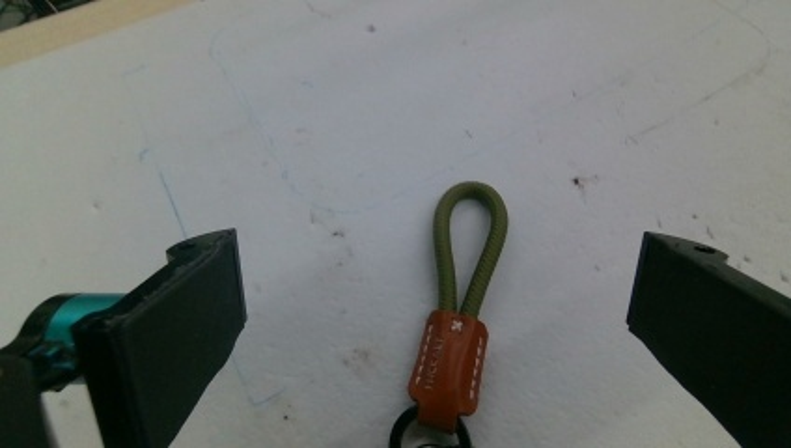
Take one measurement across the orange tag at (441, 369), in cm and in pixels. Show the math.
Actual size ≈ 2.3 cm
Opposite edges: (416, 363), (479, 379)
Size in the image = √((479 − 416)² + (379 − 363)²) = 65 px
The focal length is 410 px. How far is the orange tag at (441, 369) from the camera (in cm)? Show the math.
Distance from the camera = focal length × actual size ÷ size in the image = 410 × 2.3 ÷ 65 = 14.5 cm
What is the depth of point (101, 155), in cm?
21.2
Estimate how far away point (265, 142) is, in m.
0.212
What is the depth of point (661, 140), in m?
0.202
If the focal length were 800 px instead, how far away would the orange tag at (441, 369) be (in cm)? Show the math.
Distance from the camera = focal length × actual size ÷ size in the image = 800 × 2.3 ÷ 65 = 28.3 cm
